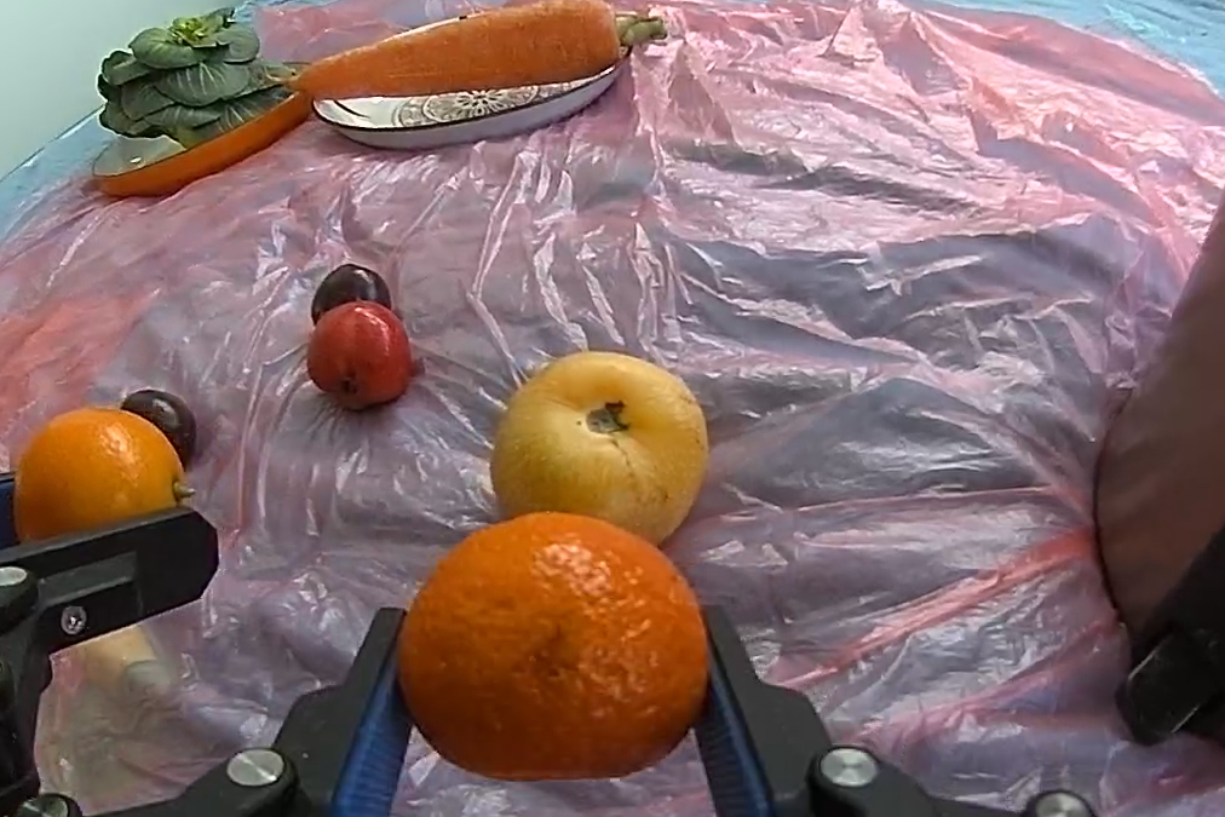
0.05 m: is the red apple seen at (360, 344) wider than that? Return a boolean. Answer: false
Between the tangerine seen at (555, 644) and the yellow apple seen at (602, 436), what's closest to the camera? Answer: the tangerine
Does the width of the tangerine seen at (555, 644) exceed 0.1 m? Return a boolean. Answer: false
